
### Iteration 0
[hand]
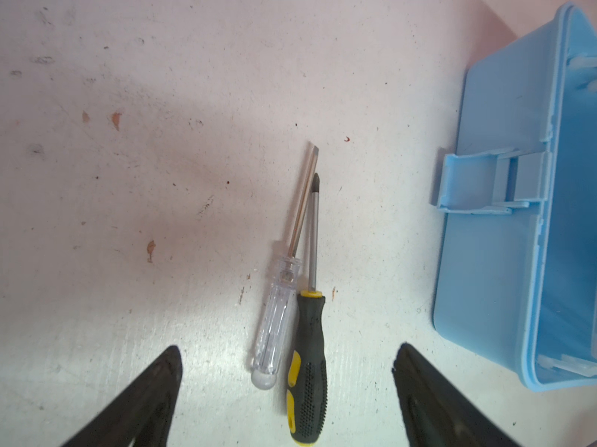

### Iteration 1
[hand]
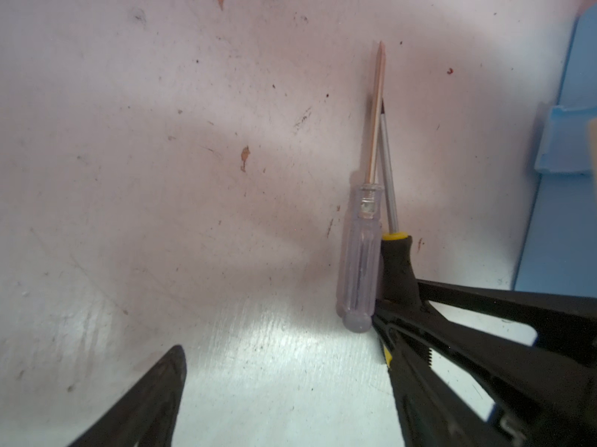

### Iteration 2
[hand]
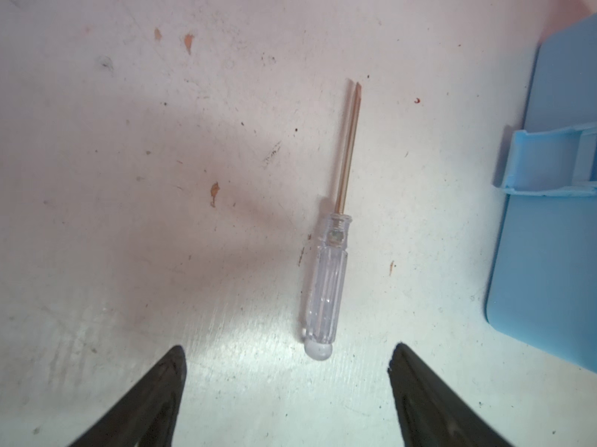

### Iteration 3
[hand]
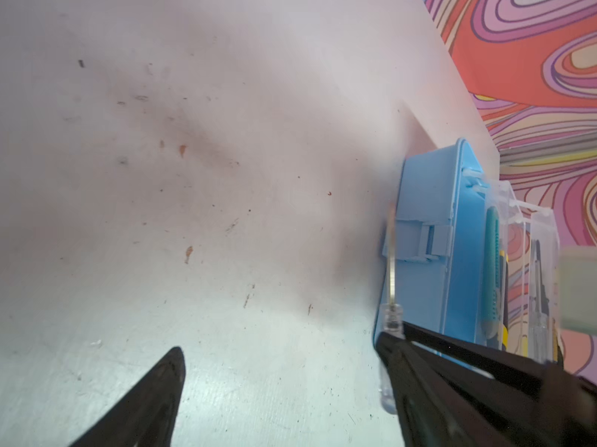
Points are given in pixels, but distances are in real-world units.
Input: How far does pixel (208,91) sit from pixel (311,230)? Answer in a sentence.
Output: They're about 13.8 cm apart.
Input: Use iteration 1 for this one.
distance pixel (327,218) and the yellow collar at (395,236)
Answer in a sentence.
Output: The distance is about 4.4 cm.
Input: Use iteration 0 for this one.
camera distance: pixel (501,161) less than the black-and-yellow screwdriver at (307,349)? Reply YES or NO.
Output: NO
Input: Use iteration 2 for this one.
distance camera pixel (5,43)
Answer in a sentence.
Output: Pixel (5,43) sits about 8.3 cm away.
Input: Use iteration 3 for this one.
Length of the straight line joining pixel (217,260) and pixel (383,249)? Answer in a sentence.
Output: It comes to 20.6 cm.
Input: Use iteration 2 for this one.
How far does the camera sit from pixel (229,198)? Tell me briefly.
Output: About 12.2 cm from the camera.
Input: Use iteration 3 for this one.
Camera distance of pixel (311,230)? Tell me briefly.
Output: About 23.9 cm.
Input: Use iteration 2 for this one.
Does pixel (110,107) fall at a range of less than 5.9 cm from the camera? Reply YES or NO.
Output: NO
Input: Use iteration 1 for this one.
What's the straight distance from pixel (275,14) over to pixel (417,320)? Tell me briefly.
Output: 15.0 cm or so.
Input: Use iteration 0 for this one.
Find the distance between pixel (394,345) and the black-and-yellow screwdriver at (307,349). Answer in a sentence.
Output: The distance is about 9.8 cm.
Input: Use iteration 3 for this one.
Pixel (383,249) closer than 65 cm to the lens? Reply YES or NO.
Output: YES
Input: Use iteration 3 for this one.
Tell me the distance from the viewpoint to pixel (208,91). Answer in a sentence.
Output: That's 17.4 cm.
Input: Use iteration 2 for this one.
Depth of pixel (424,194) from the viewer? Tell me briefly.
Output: About 18.2 cm from the camera.
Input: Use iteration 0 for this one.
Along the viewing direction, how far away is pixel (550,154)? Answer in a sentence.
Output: It's 17.8 cm away.
